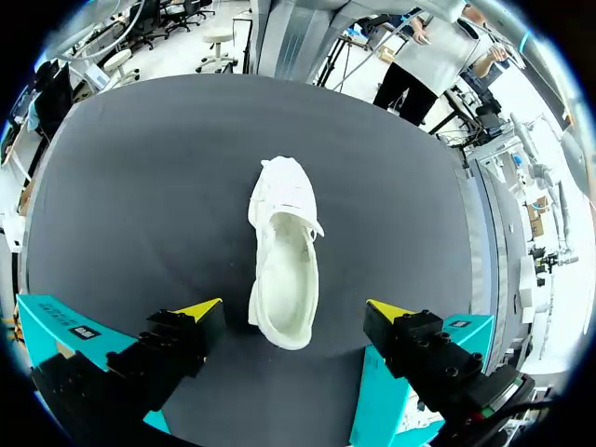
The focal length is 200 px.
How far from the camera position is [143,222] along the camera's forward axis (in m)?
0.274

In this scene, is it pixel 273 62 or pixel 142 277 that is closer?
pixel 142 277

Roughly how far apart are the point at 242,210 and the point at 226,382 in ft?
1.006

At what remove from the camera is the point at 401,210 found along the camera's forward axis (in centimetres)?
42.1

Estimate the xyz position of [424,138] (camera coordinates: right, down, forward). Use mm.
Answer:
(467, -329, 552)

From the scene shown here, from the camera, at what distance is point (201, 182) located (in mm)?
319

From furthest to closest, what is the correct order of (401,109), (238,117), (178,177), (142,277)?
(401,109), (238,117), (178,177), (142,277)

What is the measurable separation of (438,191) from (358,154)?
1.007 feet

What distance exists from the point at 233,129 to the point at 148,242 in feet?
0.907

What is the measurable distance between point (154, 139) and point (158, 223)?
0.653 feet

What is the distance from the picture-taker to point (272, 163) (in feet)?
0.989

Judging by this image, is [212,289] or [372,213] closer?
[212,289]

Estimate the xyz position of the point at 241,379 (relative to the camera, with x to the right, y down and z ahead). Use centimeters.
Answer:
(-9.4, 25.9, 25.4)

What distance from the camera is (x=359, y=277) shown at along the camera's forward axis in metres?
0.352

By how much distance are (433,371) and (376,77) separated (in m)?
3.067

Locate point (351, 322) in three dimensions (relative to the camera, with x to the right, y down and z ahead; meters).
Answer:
(0.103, 0.175, 0.326)

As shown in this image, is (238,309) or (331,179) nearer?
(238,309)

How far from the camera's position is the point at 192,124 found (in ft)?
1.115

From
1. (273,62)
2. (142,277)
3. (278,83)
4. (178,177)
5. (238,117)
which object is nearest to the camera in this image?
(142,277)

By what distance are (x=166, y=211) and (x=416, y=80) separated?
137.1 cm

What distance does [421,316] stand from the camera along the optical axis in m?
0.069

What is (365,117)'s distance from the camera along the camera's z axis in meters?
0.476

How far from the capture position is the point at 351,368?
303mm
